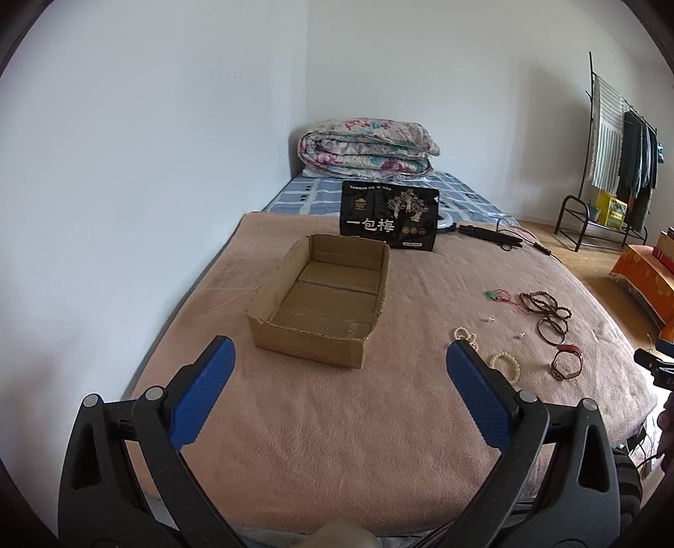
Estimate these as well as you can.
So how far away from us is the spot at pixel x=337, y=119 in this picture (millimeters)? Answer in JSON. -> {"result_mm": 1208}
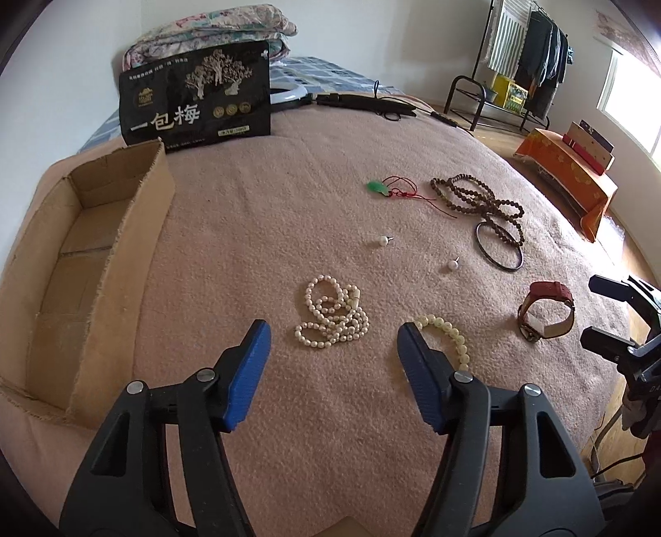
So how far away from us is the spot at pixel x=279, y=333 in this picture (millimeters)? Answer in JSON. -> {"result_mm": 162}
